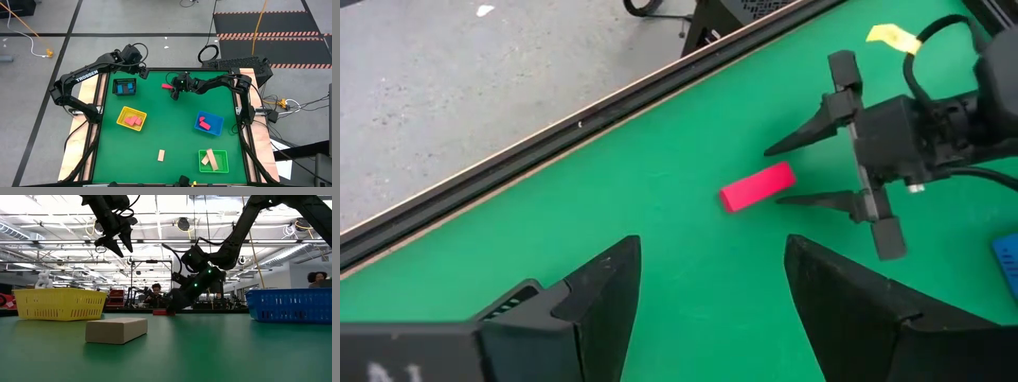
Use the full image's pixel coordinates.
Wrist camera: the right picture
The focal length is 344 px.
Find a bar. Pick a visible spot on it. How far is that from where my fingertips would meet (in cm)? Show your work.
Where the fingertips would meet: at (713, 254), depth ≈ 11.0 cm
Bar: at (757, 188), depth ≈ 33.0 cm
Ahead = object depth - fingertip depth = 33.0 - 11.0 = 22.0 cm
Right of the fingertips ≈ 6.3 cm
Down from the fingertips ≈ -2.5 cm
Total distance = √(ahead² + right² + down²) = √(22.0² + 6.3² + (-2.5)²) = 23.0 cm
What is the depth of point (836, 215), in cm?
35.5
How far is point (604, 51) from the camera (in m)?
1.273
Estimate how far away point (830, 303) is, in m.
0.079
